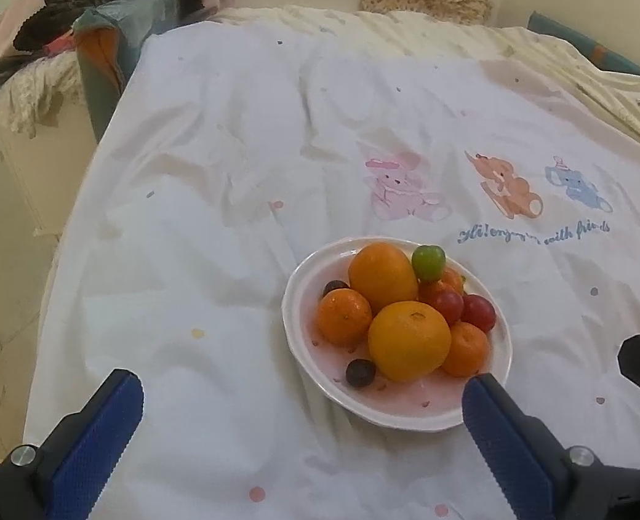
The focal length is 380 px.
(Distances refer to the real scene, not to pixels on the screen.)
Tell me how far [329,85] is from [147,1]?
1.158ft

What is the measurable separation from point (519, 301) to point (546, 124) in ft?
1.767

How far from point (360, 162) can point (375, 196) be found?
2.56 inches

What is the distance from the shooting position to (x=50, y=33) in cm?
52.3

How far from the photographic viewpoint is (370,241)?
368 millimetres

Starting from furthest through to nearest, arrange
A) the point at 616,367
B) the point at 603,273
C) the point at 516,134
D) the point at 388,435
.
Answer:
1. the point at 516,134
2. the point at 603,273
3. the point at 616,367
4. the point at 388,435

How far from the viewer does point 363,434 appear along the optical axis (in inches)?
9.63

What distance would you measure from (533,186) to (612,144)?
0.409 metres

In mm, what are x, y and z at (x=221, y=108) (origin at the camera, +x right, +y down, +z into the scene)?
(-143, -226, 517)

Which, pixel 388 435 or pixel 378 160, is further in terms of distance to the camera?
pixel 378 160

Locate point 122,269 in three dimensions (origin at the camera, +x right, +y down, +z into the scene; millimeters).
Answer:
(-173, 8, 301)

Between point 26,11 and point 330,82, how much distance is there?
0.643 meters

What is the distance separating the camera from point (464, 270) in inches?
13.96

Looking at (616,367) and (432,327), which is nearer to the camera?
(432,327)

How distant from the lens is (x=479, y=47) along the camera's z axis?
983 millimetres

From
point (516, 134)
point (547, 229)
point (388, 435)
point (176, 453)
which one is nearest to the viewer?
point (176, 453)

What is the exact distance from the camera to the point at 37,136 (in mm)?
626

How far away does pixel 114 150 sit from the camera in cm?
38.6

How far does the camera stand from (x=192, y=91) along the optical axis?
1.571 ft

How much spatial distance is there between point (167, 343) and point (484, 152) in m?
0.514

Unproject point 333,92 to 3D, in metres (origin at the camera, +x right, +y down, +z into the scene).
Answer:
(0.024, -0.282, 0.594)

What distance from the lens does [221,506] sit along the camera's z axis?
0.190m

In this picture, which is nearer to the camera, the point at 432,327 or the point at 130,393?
the point at 130,393
